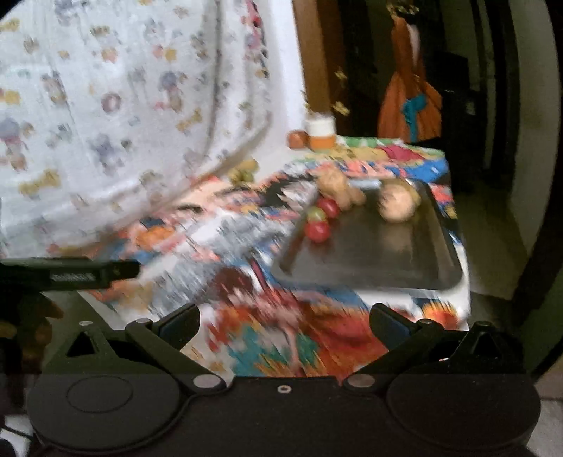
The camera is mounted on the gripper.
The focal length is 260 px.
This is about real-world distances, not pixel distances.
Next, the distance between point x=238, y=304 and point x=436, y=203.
about 0.32 metres
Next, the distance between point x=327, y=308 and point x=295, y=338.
about 0.05 metres
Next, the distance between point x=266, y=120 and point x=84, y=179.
about 0.55 metres
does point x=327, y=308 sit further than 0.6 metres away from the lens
no
